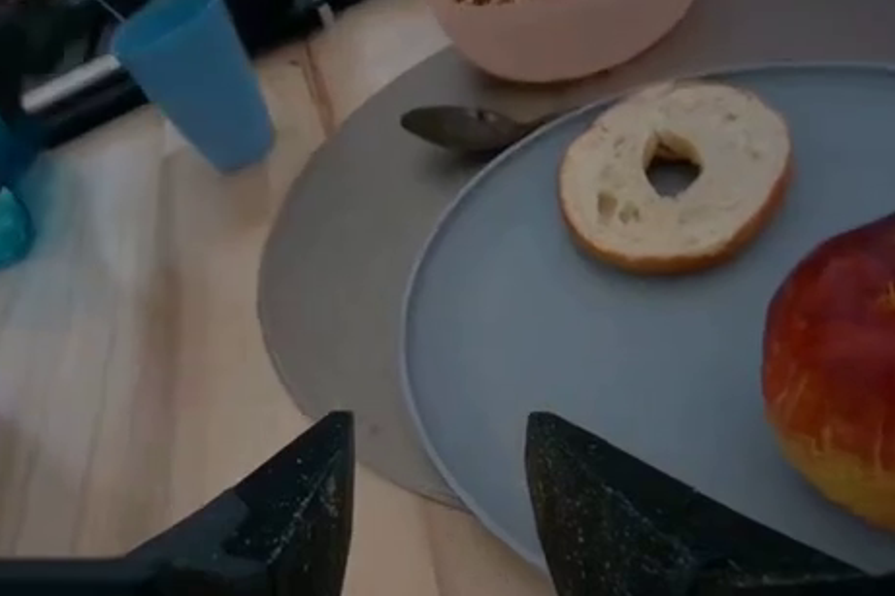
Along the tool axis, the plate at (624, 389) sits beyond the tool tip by 120 millimetres.
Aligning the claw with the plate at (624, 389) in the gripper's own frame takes 76 millimetres right and 45 millimetres down.
